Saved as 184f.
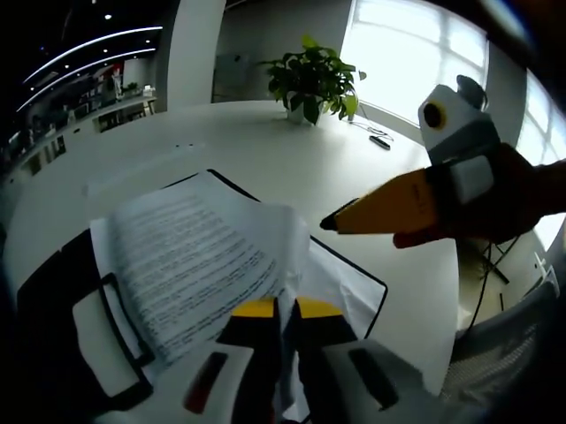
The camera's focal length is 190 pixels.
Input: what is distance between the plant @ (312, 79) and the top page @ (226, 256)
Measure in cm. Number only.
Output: 62.1
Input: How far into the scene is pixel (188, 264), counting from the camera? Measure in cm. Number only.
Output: 15.2
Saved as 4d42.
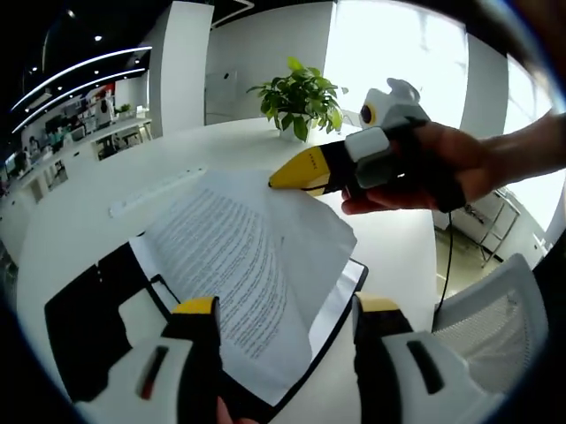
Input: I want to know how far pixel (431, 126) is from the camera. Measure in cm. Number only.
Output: 10.9
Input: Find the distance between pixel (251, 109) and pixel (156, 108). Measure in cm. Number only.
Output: 151.1
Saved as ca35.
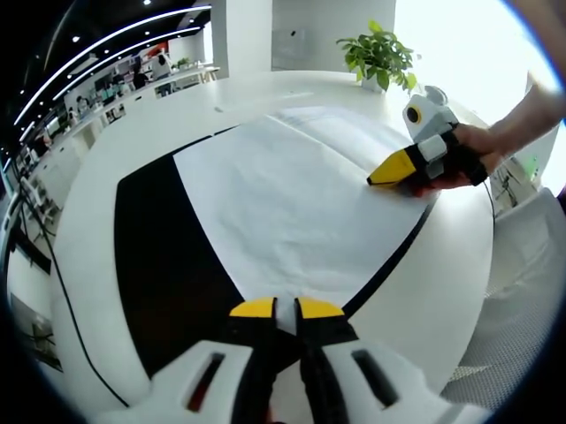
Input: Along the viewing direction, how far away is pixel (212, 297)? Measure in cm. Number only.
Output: 12.1
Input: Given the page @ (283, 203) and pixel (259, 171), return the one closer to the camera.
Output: page @ (283, 203)
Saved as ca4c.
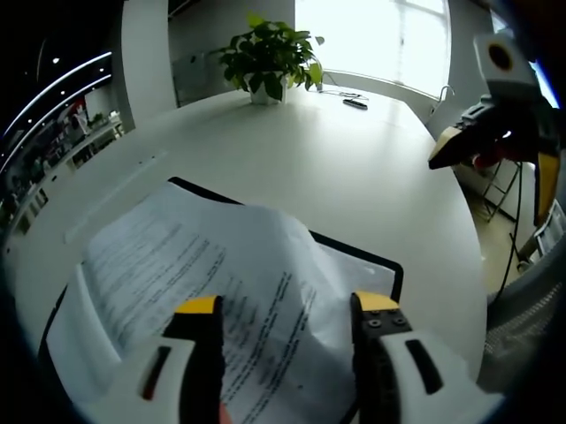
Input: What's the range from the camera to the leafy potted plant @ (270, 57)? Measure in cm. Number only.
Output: 43.0
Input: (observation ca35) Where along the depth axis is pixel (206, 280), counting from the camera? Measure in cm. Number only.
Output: 13.0
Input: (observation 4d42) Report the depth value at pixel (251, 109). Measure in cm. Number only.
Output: 261.0
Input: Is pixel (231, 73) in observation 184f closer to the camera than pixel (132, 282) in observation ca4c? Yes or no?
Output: No.
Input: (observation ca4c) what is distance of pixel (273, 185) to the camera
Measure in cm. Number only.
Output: 22.8
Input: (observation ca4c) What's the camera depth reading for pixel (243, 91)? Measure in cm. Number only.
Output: 97.1
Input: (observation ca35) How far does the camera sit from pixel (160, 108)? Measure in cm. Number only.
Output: 48.2
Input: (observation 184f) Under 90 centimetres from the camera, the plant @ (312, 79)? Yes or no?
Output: Yes.
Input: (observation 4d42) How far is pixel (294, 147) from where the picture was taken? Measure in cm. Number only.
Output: 69.1
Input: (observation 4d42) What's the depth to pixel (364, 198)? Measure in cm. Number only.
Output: 15.3
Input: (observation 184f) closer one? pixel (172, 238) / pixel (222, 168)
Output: pixel (172, 238)
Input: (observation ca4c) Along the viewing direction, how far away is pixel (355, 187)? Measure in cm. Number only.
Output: 22.6
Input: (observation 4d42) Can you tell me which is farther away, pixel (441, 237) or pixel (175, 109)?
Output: pixel (175, 109)
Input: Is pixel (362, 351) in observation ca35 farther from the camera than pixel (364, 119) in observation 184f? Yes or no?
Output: No.
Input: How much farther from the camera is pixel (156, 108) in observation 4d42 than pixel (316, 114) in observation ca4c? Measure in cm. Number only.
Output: 139.8
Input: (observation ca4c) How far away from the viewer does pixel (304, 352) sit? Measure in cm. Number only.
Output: 9.0
